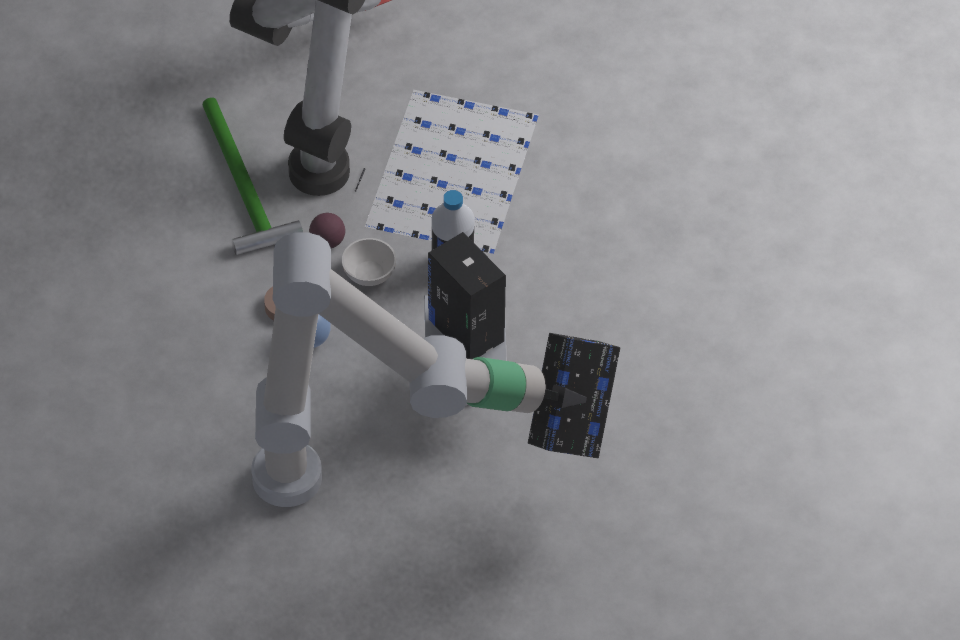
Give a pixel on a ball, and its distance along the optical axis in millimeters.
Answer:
(328, 228), 5328 millimeters

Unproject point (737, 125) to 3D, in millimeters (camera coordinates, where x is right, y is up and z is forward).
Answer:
(416, 314, 5532)

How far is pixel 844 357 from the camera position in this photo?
5.251m

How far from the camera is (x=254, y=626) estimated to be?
16.233 feet

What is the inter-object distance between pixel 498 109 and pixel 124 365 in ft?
2.537

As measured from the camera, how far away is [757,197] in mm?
5442

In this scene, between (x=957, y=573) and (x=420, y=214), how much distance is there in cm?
103.8

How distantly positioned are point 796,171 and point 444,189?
0.564 metres

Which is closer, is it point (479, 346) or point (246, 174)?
point (479, 346)

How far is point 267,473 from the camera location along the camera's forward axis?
5068mm

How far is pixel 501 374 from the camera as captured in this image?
4824mm

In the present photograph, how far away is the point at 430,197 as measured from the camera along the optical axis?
5.435 metres

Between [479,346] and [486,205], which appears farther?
[486,205]

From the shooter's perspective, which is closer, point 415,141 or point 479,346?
point 479,346

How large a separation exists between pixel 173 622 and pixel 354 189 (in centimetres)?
84.8

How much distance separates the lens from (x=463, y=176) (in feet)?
17.920

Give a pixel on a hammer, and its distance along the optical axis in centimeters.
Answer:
(245, 188), 541.1 centimeters

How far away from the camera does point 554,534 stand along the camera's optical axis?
504.9 cm

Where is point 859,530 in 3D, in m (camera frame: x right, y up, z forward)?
(0.560, -0.311, 5.058)
